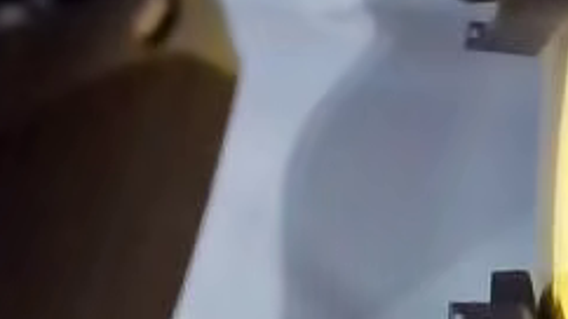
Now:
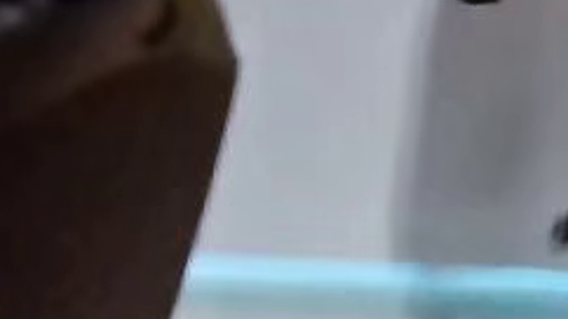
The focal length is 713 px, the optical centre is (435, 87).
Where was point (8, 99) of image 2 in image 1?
on the gripper
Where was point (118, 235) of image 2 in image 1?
on the gripper
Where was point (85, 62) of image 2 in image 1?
on the gripper
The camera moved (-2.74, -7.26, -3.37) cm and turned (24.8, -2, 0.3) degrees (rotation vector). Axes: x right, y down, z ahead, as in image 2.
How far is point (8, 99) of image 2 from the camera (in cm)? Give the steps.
Same point in image 1: it moves with the camera, so can't triangulate
Depth by eye ≈ 4.8 cm
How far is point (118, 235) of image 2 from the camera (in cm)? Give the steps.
Same point in image 1: it moves with the camera, so can't triangulate
Depth by eye ≈ 6.2 cm
